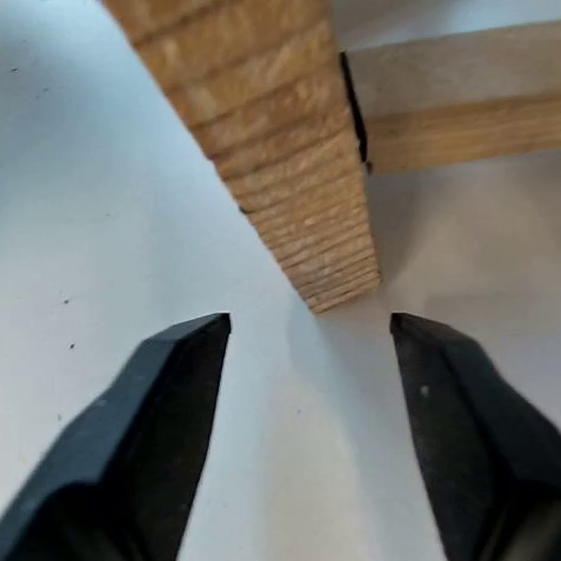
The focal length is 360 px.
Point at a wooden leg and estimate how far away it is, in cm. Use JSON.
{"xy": [248, 71], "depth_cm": 4.6}
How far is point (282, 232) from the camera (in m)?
0.077
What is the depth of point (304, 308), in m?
0.117
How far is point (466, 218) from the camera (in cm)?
12.1
